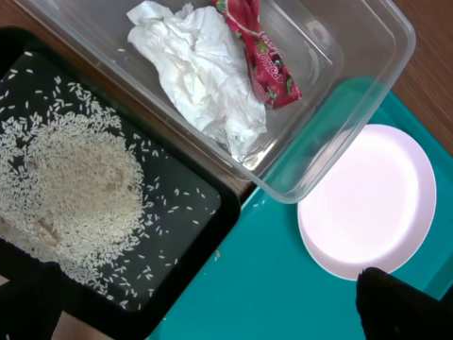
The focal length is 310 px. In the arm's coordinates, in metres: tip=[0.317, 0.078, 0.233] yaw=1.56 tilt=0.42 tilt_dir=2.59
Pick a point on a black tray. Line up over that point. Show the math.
Black tray: at (130, 324)
Going straight down, the gripper lands at: (161, 180)
Offset right in the picture ≈ -0.035 m
Offset up in the picture ≈ -0.155 m
Picture right, in the arm's axes = (cos(yaw), sin(yaw)) = (cos(1.56), sin(1.56)) = (0.011, 1.000)
Picture up, in the arm's axes = (-sin(yaw), cos(yaw)) = (-1.000, 0.011)
Move = offset right × picture right + offset up × picture up = -0.035 × (0.011, 1.000) + (-0.155) × (-1.000, 0.011) = (0.155, -0.037) m
Target = tip + move = (0.317, 0.078) + (0.155, -0.037) = (0.472, 0.041) m
Length of the move = √(0.155² + (-0.037)²) = 0.159 m
Lined up before the move (within 0.02 m)? 0.159 ≥ 0.02, so no
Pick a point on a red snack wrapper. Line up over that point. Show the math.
Red snack wrapper: at (277, 93)
Going straight down, the gripper lands at: (161, 180)
Offset right in the picture ≈ 0.105 m
Offset up in the picture ≈ 0.088 m
Picture right, in the arm's axes = (cos(yaw), sin(yaw)) = (cos(1.56), sin(1.56)) = (0.011, 1.000)
Picture up, in the arm's axes = (-sin(yaw), cos(yaw)) = (-1.000, 0.011)
Move = offset right × picture right + offset up × picture up = 0.105 × (0.011, 1.000) + 0.088 × (-1.000, 0.011) = (-0.087, 0.106) m
Target = tip + move = (0.317, 0.078) + (-0.087, 0.106) = (0.230, 0.184) m
Length of the move = √((-0.087)² + 0.106²) = 0.137 m
Lined up before the move (within 0.02 m)? 0.137 ≥ 0.02, so no
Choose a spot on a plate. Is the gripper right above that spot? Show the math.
Plate: at (367, 209)
Going straight down, the gripper lands at: (161, 180)
Offset right in the picture ≈ 0.251 m
Offset up in the picture ≈ -0.039 m
Picture right, in the arm's axes = (cos(yaw), sin(yaw)) = (cos(1.56), sin(1.56)) = (0.011, 1.000)
Picture up, in the arm's axes = (-sin(yaw), cos(yaw)) = (-1.000, 0.011)
Move = offset right × picture right + offset up × picture up = 0.251 × (0.011, 1.000) + (-0.039) × (-1.000, 0.011) = (0.042, 0.251) m
Target = tip + move = (0.317, 0.078) + (0.042, 0.251) = (0.359, 0.329) m
Length of the move = √(0.042² + 0.251²) = 0.254 m
Lined up (within 0.02 m)? 0.254 ≥ 0.02, so no
